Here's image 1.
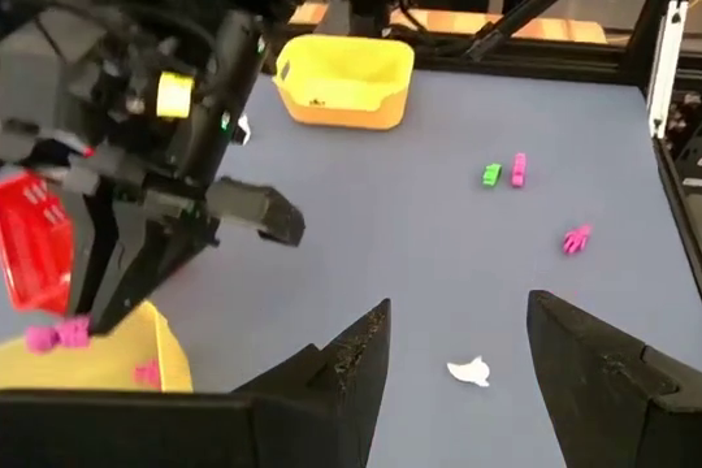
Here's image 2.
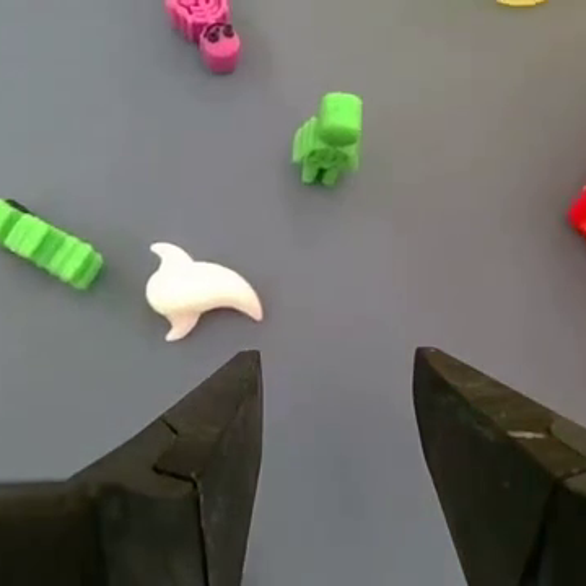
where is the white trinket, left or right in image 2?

left

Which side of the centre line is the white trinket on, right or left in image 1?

right

